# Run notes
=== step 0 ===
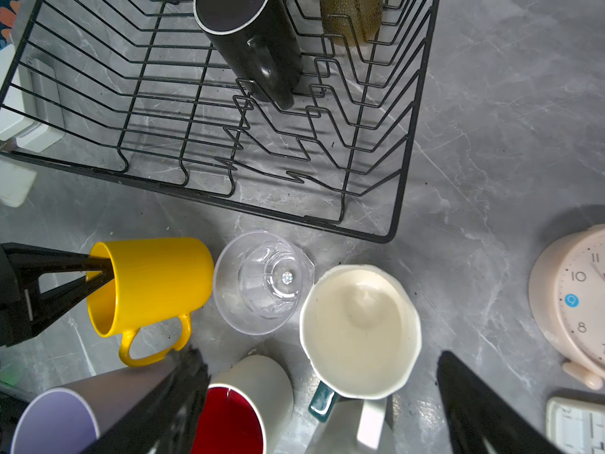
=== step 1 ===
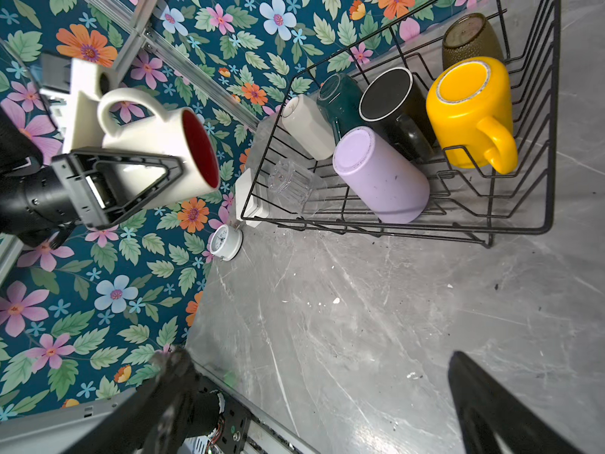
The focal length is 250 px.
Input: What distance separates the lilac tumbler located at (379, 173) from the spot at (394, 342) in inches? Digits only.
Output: 8.4
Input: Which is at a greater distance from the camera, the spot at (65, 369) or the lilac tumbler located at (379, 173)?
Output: spot at (65, 369)
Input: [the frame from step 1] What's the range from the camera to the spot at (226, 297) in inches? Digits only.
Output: 25.9
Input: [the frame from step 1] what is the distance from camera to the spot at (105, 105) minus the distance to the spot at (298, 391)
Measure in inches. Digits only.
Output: -7.1
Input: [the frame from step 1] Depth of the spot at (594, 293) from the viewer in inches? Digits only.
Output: 8.8
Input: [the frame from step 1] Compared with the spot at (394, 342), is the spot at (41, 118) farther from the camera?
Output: yes
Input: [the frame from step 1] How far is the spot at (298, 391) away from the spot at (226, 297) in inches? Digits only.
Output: 12.3
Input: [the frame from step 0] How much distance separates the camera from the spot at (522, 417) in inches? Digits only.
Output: 2.3
